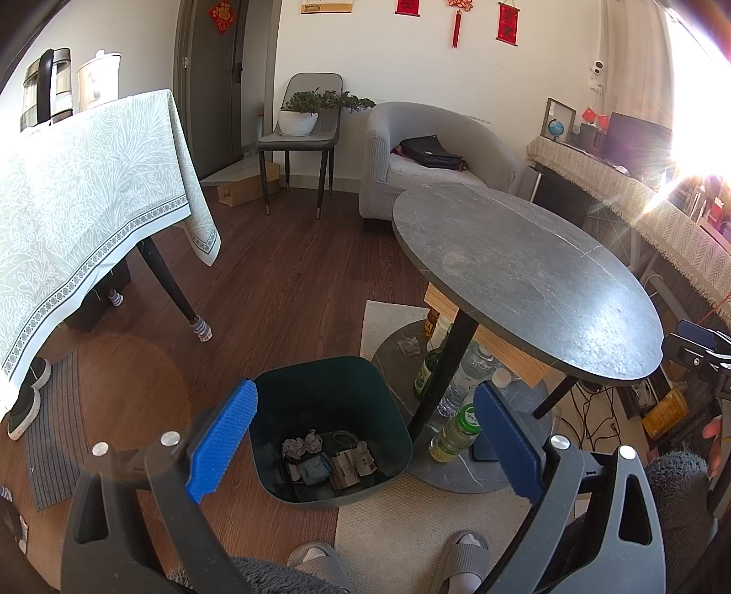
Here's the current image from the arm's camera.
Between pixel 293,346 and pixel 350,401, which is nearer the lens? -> Pixel 350,401
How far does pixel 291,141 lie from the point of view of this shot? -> About 118.8 cm
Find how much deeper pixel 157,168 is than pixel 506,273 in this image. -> About 10.1 cm
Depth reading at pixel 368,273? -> About 112.1 cm
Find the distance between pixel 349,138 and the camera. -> About 152.6 cm
